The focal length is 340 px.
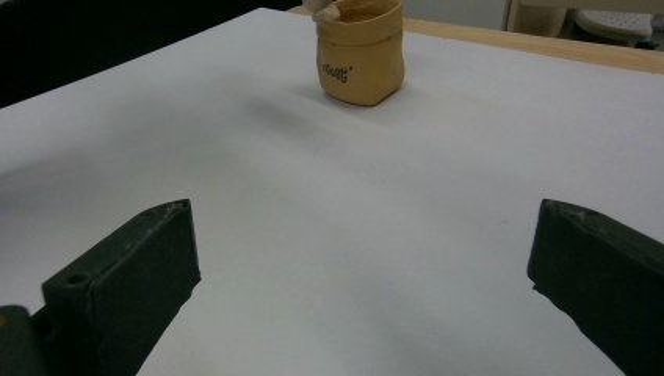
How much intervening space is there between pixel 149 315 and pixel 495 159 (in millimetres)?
232

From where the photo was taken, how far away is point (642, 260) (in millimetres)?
63

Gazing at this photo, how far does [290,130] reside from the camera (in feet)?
1.02

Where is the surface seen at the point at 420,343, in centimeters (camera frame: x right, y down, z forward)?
(4.1, 7.1, 15.5)

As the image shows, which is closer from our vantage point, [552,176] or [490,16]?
[552,176]

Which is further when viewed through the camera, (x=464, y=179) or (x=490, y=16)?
(x=490, y=16)

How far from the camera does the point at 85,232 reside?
254 mm

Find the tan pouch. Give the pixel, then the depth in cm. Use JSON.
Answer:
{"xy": [360, 52], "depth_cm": 28.5}

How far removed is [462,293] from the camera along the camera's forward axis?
0.17 metres

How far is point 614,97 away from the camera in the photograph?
0.27 meters

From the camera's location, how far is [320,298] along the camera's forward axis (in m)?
0.18

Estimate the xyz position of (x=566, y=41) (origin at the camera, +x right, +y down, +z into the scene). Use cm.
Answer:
(27.2, -17.0, 39.2)

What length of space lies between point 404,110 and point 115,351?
283 millimetres

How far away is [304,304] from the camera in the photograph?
180 mm

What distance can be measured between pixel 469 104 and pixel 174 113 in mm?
309

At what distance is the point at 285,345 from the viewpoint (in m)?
0.17

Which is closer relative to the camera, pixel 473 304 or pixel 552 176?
pixel 473 304

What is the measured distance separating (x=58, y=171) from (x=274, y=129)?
216 millimetres
